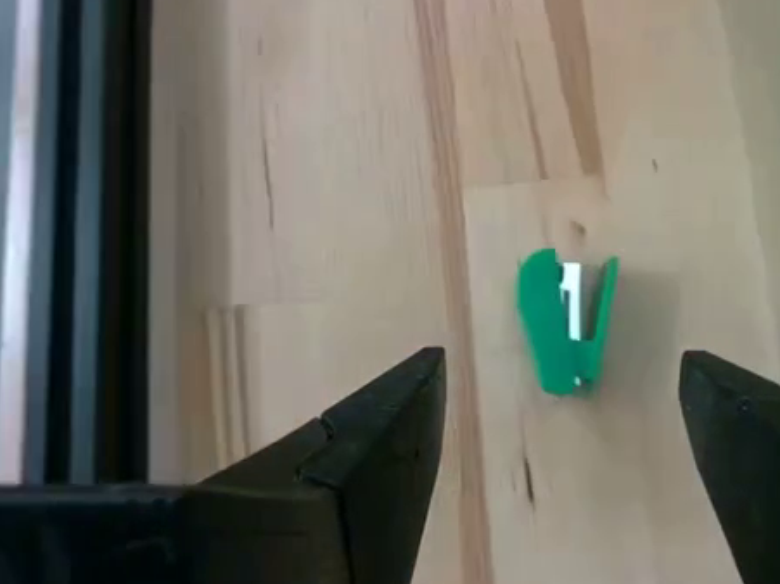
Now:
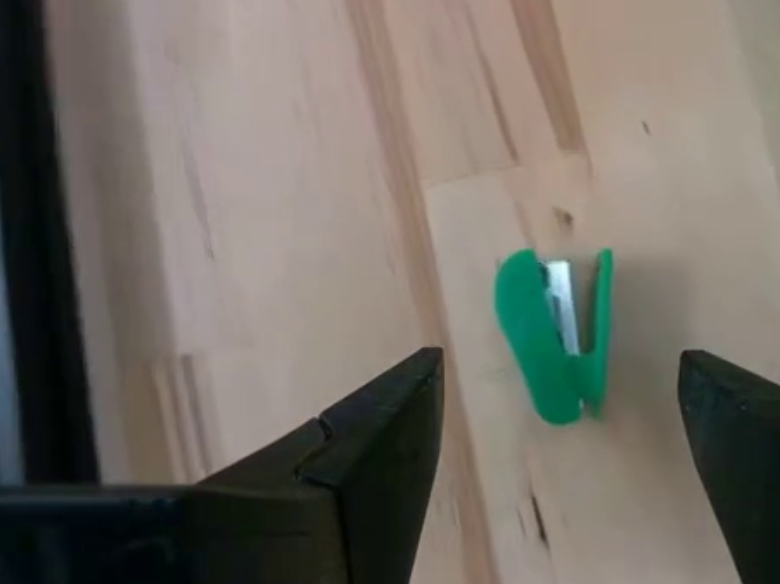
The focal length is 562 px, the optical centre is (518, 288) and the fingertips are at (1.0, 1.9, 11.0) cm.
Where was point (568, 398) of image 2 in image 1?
[567, 375]
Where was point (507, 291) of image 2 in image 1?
[528, 281]
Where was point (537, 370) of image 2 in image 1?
[543, 349]
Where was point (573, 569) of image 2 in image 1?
[556, 529]
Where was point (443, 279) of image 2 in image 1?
[471, 266]
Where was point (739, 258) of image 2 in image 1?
[721, 278]
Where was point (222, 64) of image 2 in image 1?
[302, 63]
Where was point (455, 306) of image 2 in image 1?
[479, 290]
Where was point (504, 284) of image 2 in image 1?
[525, 274]
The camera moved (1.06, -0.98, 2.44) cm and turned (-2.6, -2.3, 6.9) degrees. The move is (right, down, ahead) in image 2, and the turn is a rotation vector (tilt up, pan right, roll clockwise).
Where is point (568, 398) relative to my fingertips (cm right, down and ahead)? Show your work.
Match in image 1: (567, 375)
Lens distortion: small
Corrected for the turn = (567, 375) rotated by (2.6, 2.3, -6.9) degrees = (598, 342)
Disparity in y = 342 - 398 = -56 px
Pixels from centre = 342 - 288 = 54 px
Depth = (focal length · move down - pixels from centre · move ahead) / disparity = (562 · (-0.98) - 54 · 2.44) / (-56) = (-550.76 - 131.76) / (-56) = -682.52 / (-56) = 12.2 cm
Right of the camera = (x - centre x) · depth / focal length = (568 - 518) · 12.2 / 562 = 1.1 cm
Down from the camera = (y - centre y) · depth / focal length = (398 - 288) · 12.2 / 562 = 2.4 cm
Offset = (right, down, depth) - fingertips = (1.1, 2.4, 12.2) - (1.0, 1.9, 11.0) = (0.1, 0.5, 1.2) cm
Between the fingers? maybe
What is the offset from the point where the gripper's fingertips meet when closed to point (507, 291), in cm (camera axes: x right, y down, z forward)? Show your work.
Match in image 1: (528, 281)
Lens distortion: small
Corrected for the turn = (528, 281) rotated by (2.6, 2.3, -6.9) degrees = (548, 253)
Disparity in x = 548 - 507 = 41 px
Pixels from centre = 548 - 518 = 30 px
Depth = (focal length · move right - pixels from centre · move ahead) / disparity = (562 · 1.06 - 30 · 2.44) / 41 = (595.72 - 73.2) / 41 = 522.52 / 41 = 12.7 cm
Right of the camera = (x - centre x) · depth / focal length = (507 - 518) · 12.7 / 562 = -0.2 cm
Down from the camera = (y - centre y) · depth / focal length = (291 - 288) · 12.7 / 562 = 0.1 cm
Offset = (right, down, depth) - fingertips = (-0.2, 0.1, 12.7) - (1.0, 1.9, 11.0) = (-1.2, -1.8, 1.7) cm
Between the fingers? no
